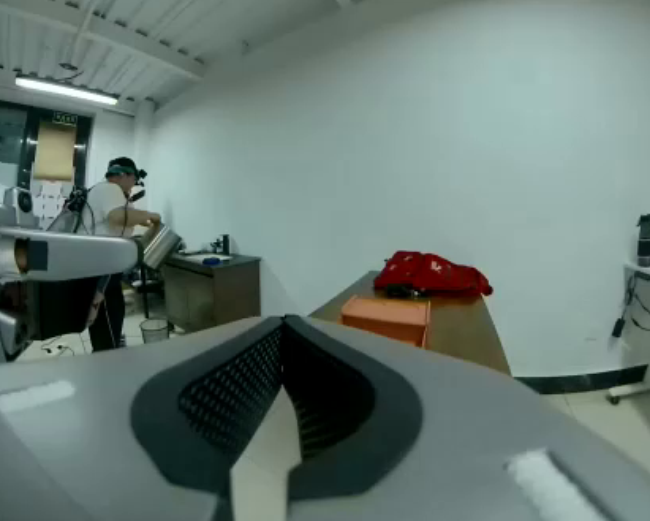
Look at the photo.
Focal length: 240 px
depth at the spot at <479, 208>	117.8 cm
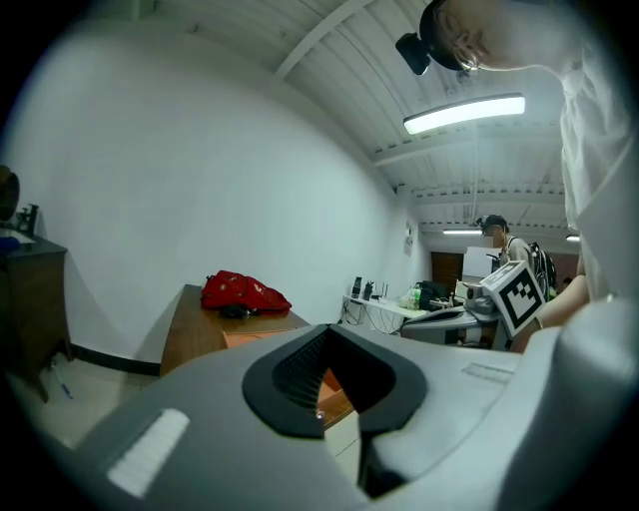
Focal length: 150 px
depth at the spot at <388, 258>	243.0 cm
